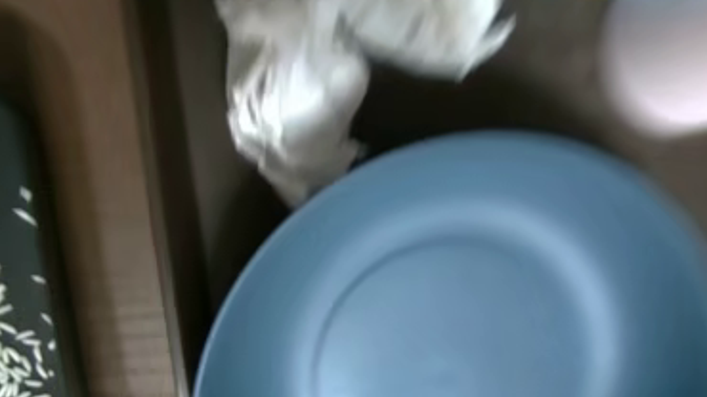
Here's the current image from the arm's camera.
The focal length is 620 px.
Query: Estimate, in the real 3D scene, the distance from the point at (239, 23) to the point at (258, 104). [centimetres] Just the number.
Result: 3
Query: distance from camera to the point at (209, 83)? [centimetres] Just the number.
Result: 24
Query: How far off is the point at (461, 6) from whoever took this picture? [centimetres] Just the number.
Result: 22
Query: Tell me how far into the scene the point at (258, 104) sits, measured from the camera. [centimetres] Just the number.
Result: 21
Query: How far is it from the point at (539, 275) over to the point at (209, 83)? [centimetres] Just the number.
Result: 15
Query: How much distance separates the camera from the point at (331, 92)? [centimetres] Just the number.
Result: 22
